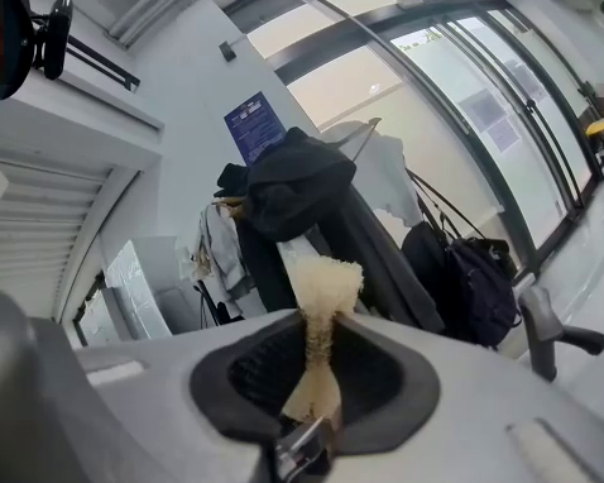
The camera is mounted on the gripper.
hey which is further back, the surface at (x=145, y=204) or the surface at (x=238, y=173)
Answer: The surface at (x=145, y=204) sits farther back.
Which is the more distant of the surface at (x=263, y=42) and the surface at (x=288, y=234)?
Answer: It would be the surface at (x=263, y=42).
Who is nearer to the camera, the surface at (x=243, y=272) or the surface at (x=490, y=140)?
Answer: The surface at (x=243, y=272), I think.
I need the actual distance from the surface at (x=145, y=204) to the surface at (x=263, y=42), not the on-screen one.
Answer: Close to 194.1 cm.
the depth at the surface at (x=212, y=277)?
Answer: About 88.8 cm.
